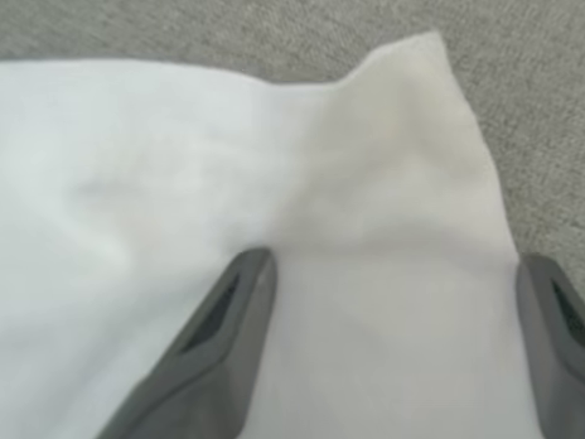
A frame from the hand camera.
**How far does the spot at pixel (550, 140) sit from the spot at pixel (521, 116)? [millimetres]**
about 8 millimeters

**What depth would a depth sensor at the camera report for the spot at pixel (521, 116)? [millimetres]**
about 126 millimeters

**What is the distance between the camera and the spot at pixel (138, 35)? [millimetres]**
about 138 millimeters

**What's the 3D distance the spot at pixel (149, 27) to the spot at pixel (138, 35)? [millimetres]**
about 3 millimeters

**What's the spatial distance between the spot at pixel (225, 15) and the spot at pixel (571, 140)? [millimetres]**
about 80 millimeters

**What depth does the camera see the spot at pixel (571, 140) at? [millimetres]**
about 124 millimeters

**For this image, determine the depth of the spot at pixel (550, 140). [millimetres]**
about 124 millimeters

